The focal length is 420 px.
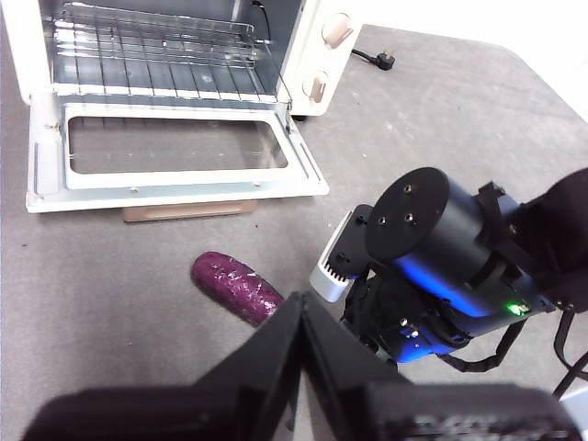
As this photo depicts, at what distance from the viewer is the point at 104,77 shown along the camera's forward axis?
0.462m

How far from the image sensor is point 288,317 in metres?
0.109

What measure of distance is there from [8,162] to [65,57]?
0.131 m

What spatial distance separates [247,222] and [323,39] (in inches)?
9.14

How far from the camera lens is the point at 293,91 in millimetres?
542

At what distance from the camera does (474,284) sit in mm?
230

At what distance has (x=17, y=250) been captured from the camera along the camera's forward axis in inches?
14.65

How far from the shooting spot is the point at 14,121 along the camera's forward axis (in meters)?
0.460

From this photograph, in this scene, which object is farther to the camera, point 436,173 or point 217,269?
point 217,269

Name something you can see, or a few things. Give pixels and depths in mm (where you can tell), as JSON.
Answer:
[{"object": "wire rack", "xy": [157, 38]}, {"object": "oven", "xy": [312, 38], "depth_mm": 484}, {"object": "eggplant", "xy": [234, 288], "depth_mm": 382}]

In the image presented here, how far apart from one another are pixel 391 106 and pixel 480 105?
0.225 m

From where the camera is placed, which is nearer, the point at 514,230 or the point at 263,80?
the point at 514,230

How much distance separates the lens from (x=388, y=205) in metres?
0.259

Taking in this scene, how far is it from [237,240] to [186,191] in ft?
0.254

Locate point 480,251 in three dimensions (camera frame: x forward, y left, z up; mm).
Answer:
(223, -96, -16)

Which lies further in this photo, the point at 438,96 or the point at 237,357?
the point at 438,96

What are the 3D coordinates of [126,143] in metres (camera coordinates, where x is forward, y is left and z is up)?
(0.488, 0.203, 0.090)

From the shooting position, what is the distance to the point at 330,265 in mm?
329
